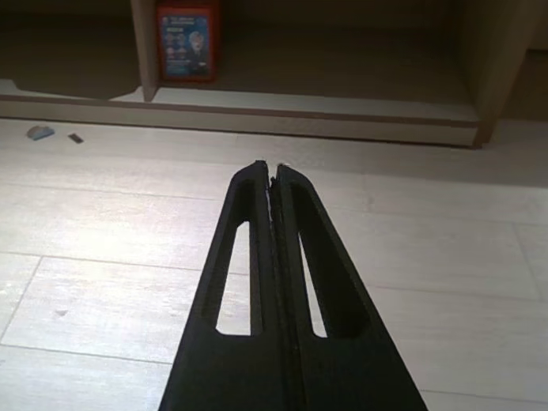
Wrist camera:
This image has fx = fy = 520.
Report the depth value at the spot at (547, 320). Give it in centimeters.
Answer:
That's 92.0 centimeters.
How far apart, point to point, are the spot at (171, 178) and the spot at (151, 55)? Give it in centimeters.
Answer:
About 30.6 centimeters apart.
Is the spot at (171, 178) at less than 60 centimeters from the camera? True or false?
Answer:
False.
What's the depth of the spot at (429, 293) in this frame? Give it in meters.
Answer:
It's roughly 0.945 meters from the lens.
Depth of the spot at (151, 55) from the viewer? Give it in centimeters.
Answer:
Maybe 119.2 centimeters.
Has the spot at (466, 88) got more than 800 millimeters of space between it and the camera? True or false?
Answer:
True.
